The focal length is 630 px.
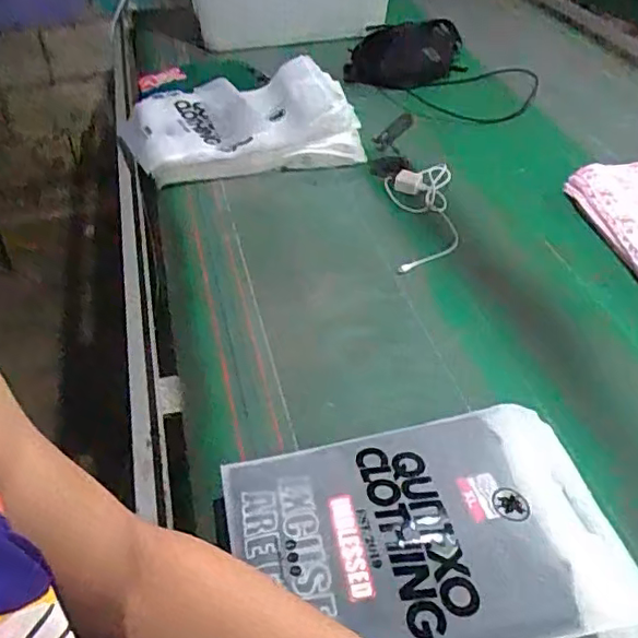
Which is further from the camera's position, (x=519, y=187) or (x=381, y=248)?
(x=519, y=187)

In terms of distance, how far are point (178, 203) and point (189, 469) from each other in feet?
1.959

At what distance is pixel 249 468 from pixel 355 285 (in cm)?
39.3

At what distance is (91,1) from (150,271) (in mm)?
2037

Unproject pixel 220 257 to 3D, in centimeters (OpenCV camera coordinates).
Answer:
(-16.4, -10.2, 104.2)

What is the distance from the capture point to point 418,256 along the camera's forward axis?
102.2 centimetres

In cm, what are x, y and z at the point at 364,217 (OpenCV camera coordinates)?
(8.0, -17.9, 111.3)

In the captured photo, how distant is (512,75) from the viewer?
1491 mm

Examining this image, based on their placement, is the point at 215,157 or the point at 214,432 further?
the point at 215,157

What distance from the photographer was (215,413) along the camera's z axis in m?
0.804

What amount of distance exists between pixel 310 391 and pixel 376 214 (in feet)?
1.361

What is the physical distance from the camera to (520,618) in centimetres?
52.7

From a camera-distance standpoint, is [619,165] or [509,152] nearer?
[619,165]

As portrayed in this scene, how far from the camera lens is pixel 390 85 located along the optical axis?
150.9 centimetres

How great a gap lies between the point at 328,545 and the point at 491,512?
0.517 ft

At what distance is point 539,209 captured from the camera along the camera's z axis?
1.183 metres

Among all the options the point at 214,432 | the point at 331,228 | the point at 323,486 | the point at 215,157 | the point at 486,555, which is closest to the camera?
the point at 486,555

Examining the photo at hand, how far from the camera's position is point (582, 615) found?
1.736 ft

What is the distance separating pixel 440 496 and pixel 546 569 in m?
0.111

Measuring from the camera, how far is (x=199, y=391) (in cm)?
83.5

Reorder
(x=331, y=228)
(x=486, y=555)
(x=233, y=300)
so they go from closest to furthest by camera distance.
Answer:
(x=486, y=555) < (x=233, y=300) < (x=331, y=228)

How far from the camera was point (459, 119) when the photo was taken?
1.387 meters

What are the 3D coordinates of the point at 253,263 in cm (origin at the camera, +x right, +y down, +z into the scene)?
(-10.9, -9.3, 105.7)
